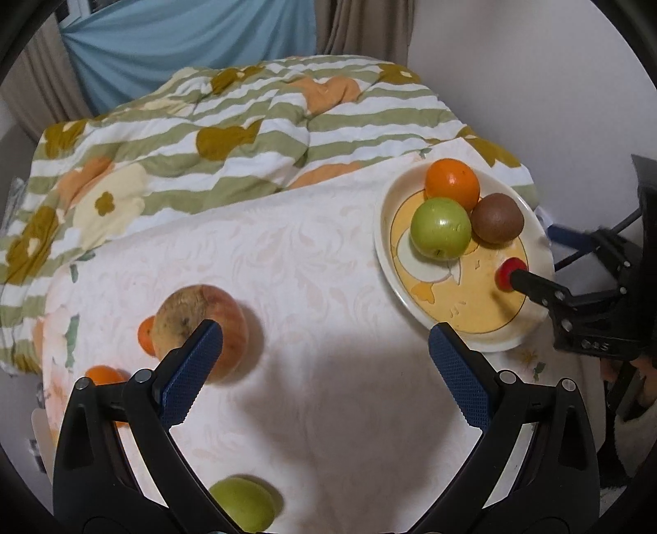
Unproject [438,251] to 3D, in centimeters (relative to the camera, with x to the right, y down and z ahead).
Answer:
(8.9, 0.0, 19.0)

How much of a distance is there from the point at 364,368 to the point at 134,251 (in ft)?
0.87

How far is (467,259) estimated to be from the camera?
21.8 centimetres

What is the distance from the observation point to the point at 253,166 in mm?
456

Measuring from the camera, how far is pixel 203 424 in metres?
0.15

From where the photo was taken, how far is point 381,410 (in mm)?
163

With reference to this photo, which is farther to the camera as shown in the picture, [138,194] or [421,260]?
[138,194]

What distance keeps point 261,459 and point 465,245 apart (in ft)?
0.77

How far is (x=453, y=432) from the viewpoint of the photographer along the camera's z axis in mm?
149

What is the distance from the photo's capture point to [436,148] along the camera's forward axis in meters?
0.30

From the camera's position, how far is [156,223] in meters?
0.45

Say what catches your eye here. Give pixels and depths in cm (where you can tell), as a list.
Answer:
- cream plate [529,250]: 21.3 cm
- striped flowered quilt [230,136]: 54.2 cm
- white cloth [320,263]: 22.2 cm
- red-yellow apple [197,316]
- green fruit [242,507]

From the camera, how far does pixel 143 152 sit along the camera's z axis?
0.56 meters

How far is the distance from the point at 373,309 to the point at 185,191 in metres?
0.51

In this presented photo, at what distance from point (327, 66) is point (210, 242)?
944 mm

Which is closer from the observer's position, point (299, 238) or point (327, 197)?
point (299, 238)

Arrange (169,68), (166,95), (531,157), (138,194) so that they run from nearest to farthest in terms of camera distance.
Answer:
(138,194) → (531,157) → (166,95) → (169,68)

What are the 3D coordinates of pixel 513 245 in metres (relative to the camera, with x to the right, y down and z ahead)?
(0.207, -0.007, 0.225)
